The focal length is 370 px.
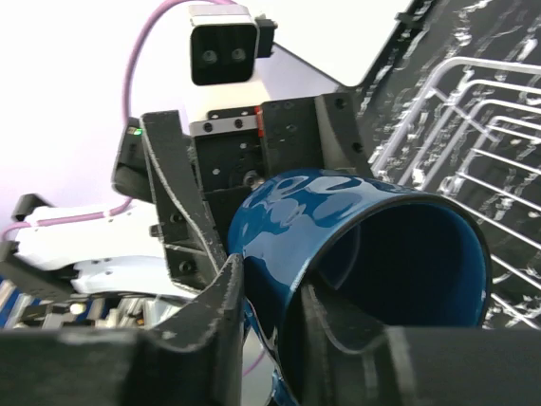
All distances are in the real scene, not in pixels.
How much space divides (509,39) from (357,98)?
0.260 m

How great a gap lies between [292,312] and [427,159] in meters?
0.443

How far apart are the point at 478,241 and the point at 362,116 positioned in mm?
547

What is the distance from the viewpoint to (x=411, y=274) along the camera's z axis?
165 millimetres

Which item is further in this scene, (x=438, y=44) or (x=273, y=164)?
(x=438, y=44)

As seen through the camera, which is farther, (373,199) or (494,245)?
(494,245)

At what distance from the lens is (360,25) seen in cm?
62.7

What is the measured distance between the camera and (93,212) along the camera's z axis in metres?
0.407

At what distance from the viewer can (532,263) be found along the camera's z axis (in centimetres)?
34.2

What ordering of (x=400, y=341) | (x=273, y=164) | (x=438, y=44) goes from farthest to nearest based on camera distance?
1. (x=438, y=44)
2. (x=273, y=164)
3. (x=400, y=341)

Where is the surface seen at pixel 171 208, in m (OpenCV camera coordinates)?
(-0.056, 0.003, 0.212)

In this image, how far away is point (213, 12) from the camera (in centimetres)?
21.8

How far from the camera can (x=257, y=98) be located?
252mm

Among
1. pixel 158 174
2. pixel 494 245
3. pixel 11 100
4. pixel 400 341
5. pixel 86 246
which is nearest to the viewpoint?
pixel 400 341

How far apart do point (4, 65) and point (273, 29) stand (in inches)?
23.15

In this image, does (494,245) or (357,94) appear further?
(357,94)

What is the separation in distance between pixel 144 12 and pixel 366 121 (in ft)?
1.359

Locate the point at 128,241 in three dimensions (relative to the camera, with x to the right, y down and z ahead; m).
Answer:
(-0.152, 0.041, 0.398)

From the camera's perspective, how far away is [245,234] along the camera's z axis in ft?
0.510

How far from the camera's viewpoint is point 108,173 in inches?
28.68

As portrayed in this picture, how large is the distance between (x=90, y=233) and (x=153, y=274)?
4.34 inches

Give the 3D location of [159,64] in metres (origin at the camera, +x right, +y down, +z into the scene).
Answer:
(-0.195, -0.245, 0.665)

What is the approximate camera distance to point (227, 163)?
240 millimetres
